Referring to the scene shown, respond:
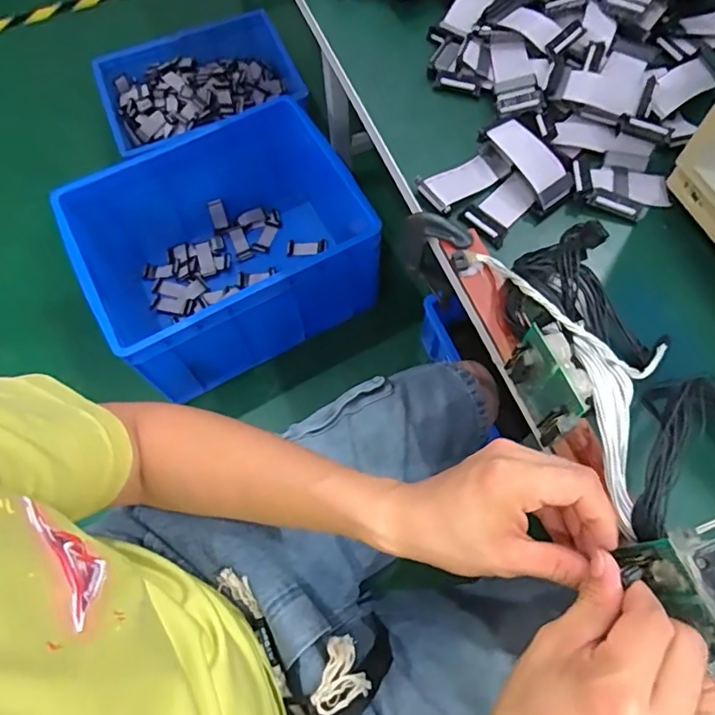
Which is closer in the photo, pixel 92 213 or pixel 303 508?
pixel 303 508

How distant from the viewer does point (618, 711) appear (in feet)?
0.77

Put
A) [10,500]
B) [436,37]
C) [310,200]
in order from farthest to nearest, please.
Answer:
1. [310,200]
2. [436,37]
3. [10,500]

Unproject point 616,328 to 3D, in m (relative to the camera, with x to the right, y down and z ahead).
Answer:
(0.191, -0.022, 0.402)

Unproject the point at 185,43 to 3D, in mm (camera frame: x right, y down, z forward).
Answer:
(-476, -870, 1511)

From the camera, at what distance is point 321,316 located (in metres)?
1.21

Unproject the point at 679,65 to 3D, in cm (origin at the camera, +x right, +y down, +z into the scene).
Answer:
(29.2, -26.4, 49.5)

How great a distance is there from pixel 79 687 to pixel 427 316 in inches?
38.79

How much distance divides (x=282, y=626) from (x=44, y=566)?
0.21 m

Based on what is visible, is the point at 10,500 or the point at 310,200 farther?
the point at 310,200

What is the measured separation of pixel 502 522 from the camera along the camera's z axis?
1.042ft

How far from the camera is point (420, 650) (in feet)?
1.73

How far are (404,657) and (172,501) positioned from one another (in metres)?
0.27

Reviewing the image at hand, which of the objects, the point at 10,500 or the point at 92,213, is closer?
the point at 10,500

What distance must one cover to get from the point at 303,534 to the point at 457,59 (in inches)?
18.30

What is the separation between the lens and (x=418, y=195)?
479 mm

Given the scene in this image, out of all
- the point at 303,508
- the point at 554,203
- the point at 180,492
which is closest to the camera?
the point at 303,508

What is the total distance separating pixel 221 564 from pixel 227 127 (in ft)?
3.26

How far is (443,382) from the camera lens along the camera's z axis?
63.5 centimetres

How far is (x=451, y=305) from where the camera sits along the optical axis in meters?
1.24

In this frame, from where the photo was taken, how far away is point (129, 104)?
57.23 inches

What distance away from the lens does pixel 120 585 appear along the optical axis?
312mm

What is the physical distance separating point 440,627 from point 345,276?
71.4 centimetres
